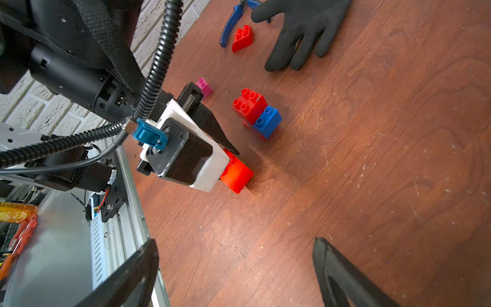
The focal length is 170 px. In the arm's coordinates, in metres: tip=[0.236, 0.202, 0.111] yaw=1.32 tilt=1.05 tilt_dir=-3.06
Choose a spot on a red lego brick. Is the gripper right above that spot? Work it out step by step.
Red lego brick: pixel (244, 34)
Where the gripper would land: (288, 250)
Offset right in the image ≈ -0.034 m
Offset up in the image ≈ 0.347 m
Image right, in the arm's axes = (cos(yaw), sin(yaw)) = (cos(1.32), sin(1.32)) = (0.248, 0.969)
Image up, in the arm's axes = (-sin(yaw), cos(yaw)) = (-0.969, 0.248)
Move = offset right * image right + offset up * image up = -0.034 * (0.248, 0.969) + 0.347 * (-0.969, 0.248) = (-0.345, 0.053) m
Goal = tip + move = (0.236, 0.202) + (-0.345, 0.053) = (-0.109, 0.255) m
Length of the move = sqrt((-0.345)^2 + 0.053^2) = 0.349 m
Lined up (within 0.02 m)? 0.349 >= 0.02, so no
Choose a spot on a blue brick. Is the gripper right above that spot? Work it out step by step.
Blue brick: pixel (268, 120)
Where the gripper would land: (288, 250)
Offset right in the image ≈ 0.004 m
Offset up in the image ≈ 0.126 m
Image right, in the arm's axes = (cos(yaw), sin(yaw)) = (cos(1.32), sin(1.32)) = (0.248, 0.969)
Image up, in the arm's axes = (-sin(yaw), cos(yaw)) = (-0.969, 0.248)
Move = offset right * image right + offset up * image up = 0.004 * (0.248, 0.969) + 0.126 * (-0.969, 0.248) = (-0.121, 0.035) m
Goal = tip + move = (0.236, 0.202) + (-0.121, 0.035) = (0.115, 0.237) m
Length of the move = sqrt((-0.121)^2 + 0.035^2) = 0.126 m
Lined up (within 0.02 m)? 0.126 >= 0.02, so no
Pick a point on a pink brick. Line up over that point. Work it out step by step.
Pink brick: pixel (208, 91)
Where the gripper would land: (288, 250)
Offset right in the image ≈ -0.124 m
Offset up in the image ≈ 0.262 m
Image right, in the arm's axes = (cos(yaw), sin(yaw)) = (cos(1.32), sin(1.32)) = (0.248, 0.969)
Image up, in the arm's axes = (-sin(yaw), cos(yaw)) = (-0.969, 0.248)
Move = offset right * image right + offset up * image up = -0.124 * (0.248, 0.969) + 0.262 * (-0.969, 0.248) = (-0.285, -0.055) m
Goal = tip + move = (0.236, 0.202) + (-0.285, -0.055) = (-0.049, 0.147) m
Length of the move = sqrt((-0.285)^2 + (-0.055)^2) = 0.290 m
Lined up already (within 0.02 m)? 0.290 >= 0.02, so no
